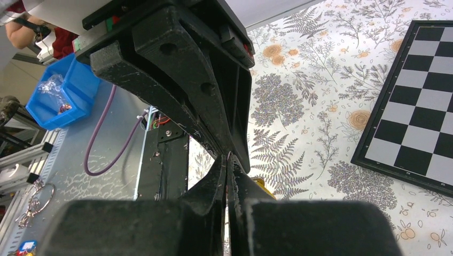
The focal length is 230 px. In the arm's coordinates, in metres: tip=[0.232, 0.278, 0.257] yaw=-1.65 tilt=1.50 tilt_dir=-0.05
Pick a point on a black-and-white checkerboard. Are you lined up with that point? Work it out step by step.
Black-and-white checkerboard: at (405, 149)
Where the gripper would land, going straight down: (293, 235)
Offset right in the picture ≈ 0.174 m
Offset up in the picture ≈ 0.094 m
Picture right, in the arm's axes = (cos(yaw), sin(yaw)) = (cos(-1.65), sin(-1.65)) = (-0.079, -0.997)
Picture up, in the arm's axes = (-sin(yaw), cos(yaw)) = (0.997, -0.079)
Move = offset right × picture right + offset up × picture up = 0.174 × (-0.079, -0.997) + 0.094 × (0.997, -0.079) = (0.080, -0.181) m
Target = tip + move = (0.232, 0.278) + (0.080, -0.181) = (0.312, 0.097) m
Distance to move = √(0.080² + (-0.181)²) = 0.198 m
Lined up (within 0.02 m)? 0.198 ≥ 0.02, so no
